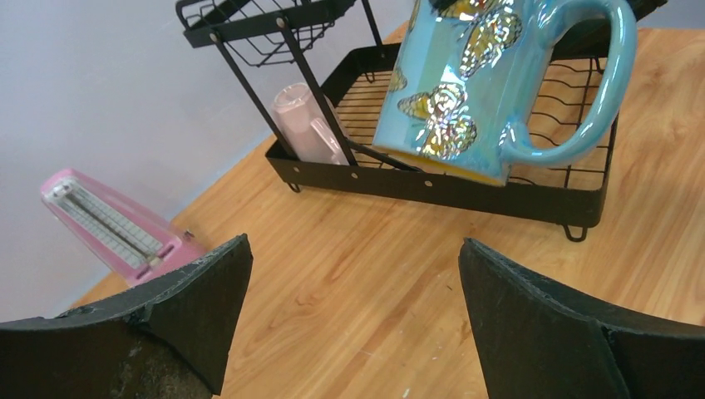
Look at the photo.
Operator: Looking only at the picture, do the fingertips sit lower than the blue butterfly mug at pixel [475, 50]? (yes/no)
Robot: Yes
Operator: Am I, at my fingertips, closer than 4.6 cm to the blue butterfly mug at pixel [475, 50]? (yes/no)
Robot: No
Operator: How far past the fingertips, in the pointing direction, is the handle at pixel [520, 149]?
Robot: 5.1 cm
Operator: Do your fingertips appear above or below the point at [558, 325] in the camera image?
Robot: Above
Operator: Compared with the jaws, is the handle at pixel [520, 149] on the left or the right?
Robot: Right
